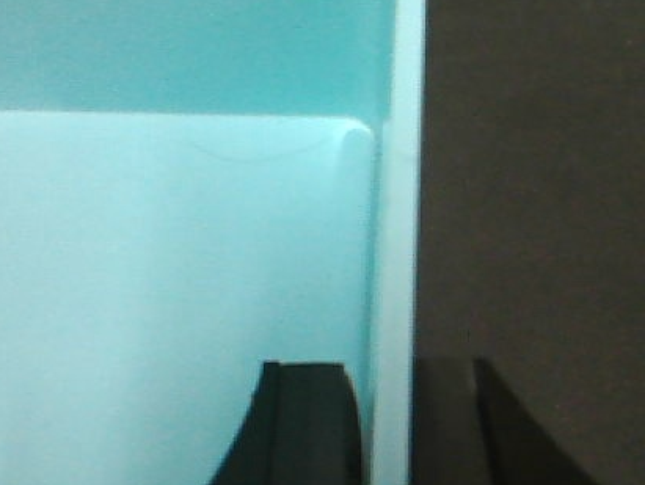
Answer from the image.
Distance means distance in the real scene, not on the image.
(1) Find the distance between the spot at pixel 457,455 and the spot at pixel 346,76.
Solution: My estimate is 156 mm.
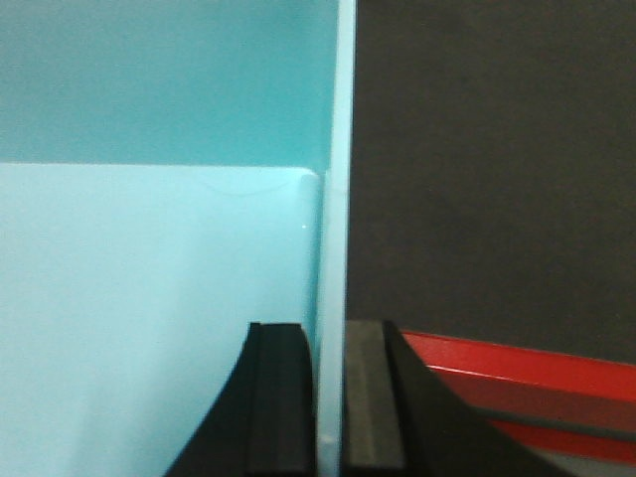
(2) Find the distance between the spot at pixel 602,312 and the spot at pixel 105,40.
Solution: My estimate is 427 mm.
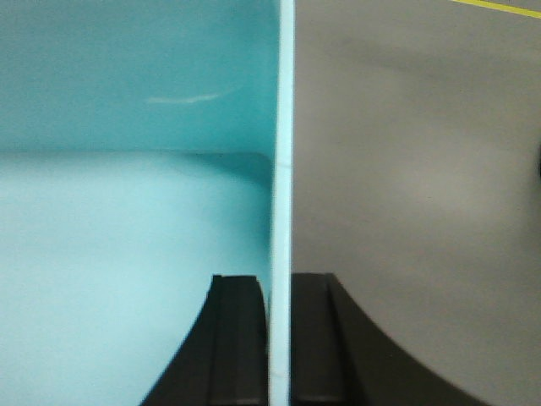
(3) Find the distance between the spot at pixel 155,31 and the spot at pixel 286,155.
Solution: My estimate is 105 mm.
